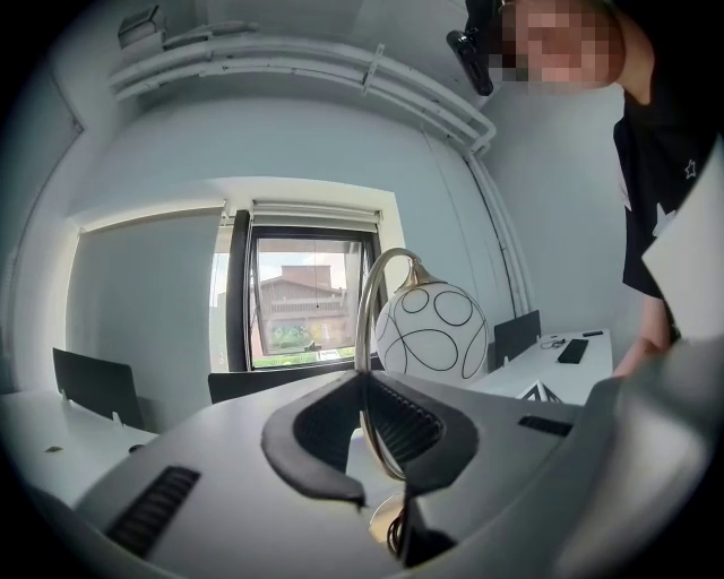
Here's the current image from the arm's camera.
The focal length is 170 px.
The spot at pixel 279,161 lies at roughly 62.7 centimeters from the camera.
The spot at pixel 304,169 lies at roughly 66.1 centimeters from the camera.
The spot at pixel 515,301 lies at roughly 111.0 centimeters from the camera.
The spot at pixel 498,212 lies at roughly 120.4 centimeters from the camera.
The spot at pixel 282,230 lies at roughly 85.2 centimeters from the camera.
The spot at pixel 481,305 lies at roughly 92.8 centimeters from the camera.
